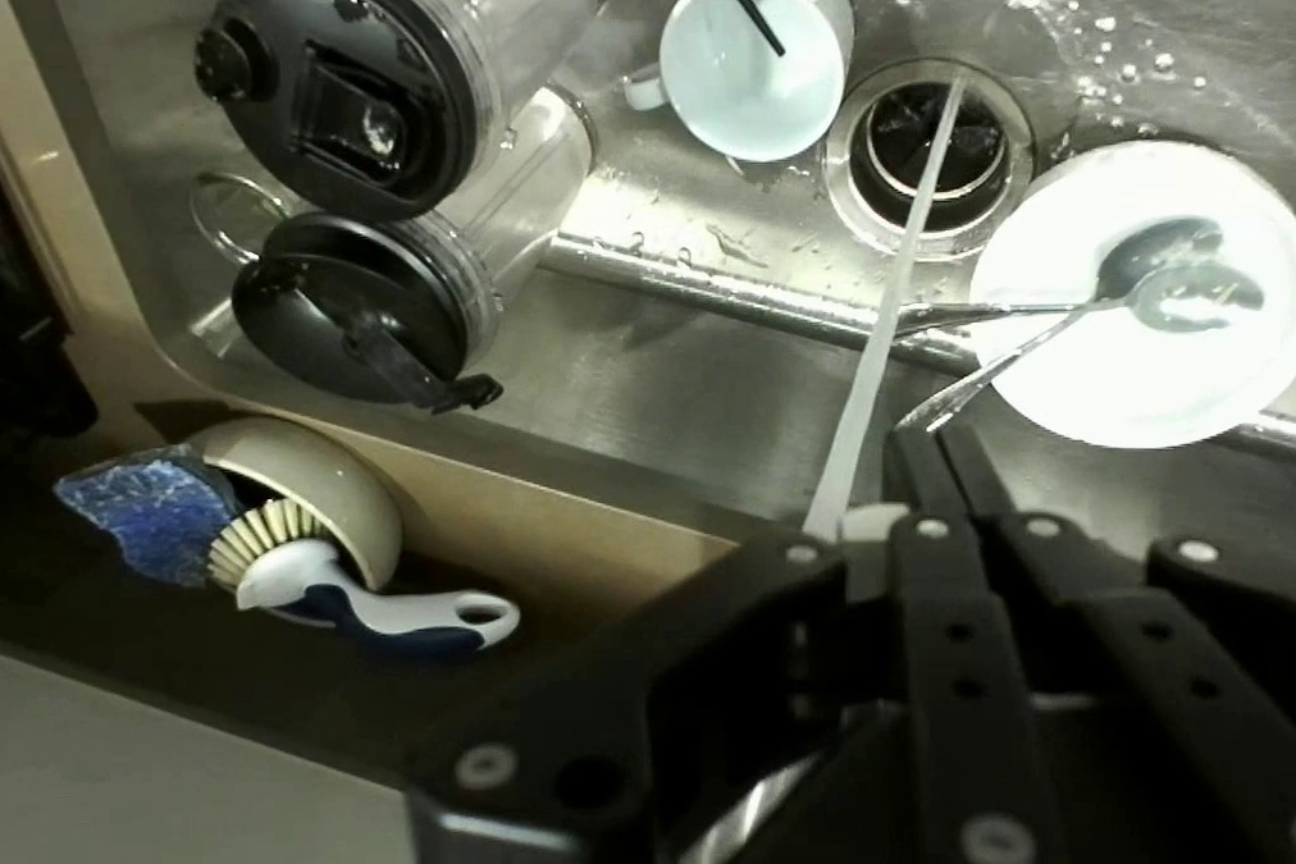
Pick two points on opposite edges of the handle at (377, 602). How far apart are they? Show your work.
Actual size: about 13.1 cm
Opposite edges: (251, 565), (501, 639)
Size in pixels = sqrt((501 - 251)^2 + (639 - 565)^2) = 261 px
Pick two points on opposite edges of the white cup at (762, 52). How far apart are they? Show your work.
Actual size: about 8.8 cm
Opposite edges: (674, 8), (842, 93)
Size in pixels = sqrt((842 - 674)^2 + (93 - 8)^2) = 188 px
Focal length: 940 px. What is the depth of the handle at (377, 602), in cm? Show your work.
Depth = focal length * actual size / size in pixels = 940 * 13.1 / 261 = 47.2 cm
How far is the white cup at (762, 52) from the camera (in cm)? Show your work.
Depth = focal length * actual size / size in pixels = 940 * 8.8 / 188 = 44.0 cm
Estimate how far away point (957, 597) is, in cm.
10.6
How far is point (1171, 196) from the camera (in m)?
0.461
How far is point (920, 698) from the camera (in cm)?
8.8
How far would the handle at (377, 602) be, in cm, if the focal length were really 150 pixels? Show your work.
Depth = focal length * actual size / size in pixels = 150 * 13.1 / 261 = 7.5 cm
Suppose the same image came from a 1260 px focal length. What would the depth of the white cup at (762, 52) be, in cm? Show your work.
Depth = focal length * actual size / size in pixels = 1260 * 8.8 / 188 = 59.0 cm
